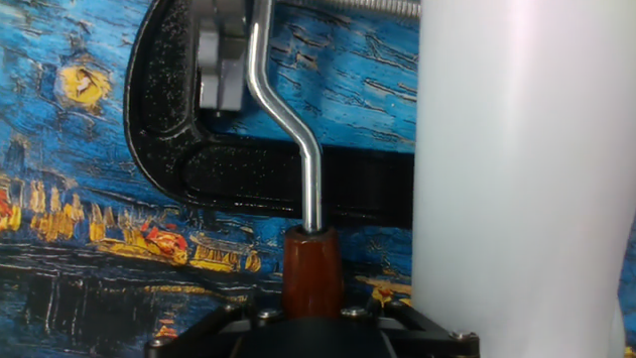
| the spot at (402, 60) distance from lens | 11.0 inches |
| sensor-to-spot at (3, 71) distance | 9.8 inches |
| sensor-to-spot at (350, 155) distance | 10.9 inches |
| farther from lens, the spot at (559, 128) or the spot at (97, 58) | The spot at (97, 58) |
